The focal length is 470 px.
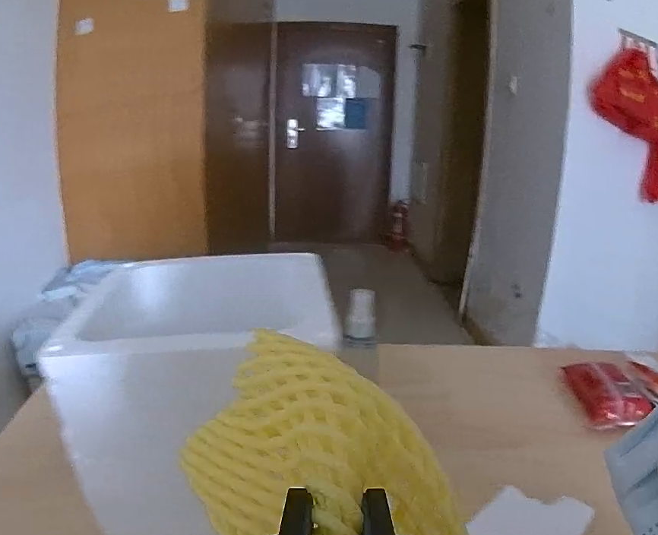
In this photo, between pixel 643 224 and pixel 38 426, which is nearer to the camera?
pixel 38 426

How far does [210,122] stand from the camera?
1.675m

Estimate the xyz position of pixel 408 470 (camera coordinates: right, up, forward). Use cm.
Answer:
(2.3, -5.7, 12.3)

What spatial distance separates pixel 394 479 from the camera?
12.1 cm

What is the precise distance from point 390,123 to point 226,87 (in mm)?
2291

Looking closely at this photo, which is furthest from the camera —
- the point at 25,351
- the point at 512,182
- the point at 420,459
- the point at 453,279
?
the point at 453,279

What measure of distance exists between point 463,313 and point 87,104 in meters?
2.115

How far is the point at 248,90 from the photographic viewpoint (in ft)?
8.341

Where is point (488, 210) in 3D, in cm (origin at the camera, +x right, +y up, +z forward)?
(78.7, 31.3, 224.4)

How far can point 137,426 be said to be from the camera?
0.239m

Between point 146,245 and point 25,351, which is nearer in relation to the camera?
point 25,351

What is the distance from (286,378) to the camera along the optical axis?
144 mm

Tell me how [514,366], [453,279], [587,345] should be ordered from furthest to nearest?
[453,279] > [587,345] > [514,366]

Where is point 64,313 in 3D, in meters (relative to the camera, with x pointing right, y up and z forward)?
(-0.833, -0.104, 1.312)

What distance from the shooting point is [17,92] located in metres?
1.227

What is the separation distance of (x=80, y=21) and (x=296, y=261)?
165.2 cm

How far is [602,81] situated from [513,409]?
1.443 metres

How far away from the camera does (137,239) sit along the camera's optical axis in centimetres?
165.8

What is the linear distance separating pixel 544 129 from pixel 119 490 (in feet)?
6.030

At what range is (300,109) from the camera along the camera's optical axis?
3.889 metres

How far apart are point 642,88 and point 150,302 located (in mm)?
1703

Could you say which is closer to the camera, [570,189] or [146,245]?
[570,189]

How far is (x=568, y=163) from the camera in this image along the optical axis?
150.8 cm
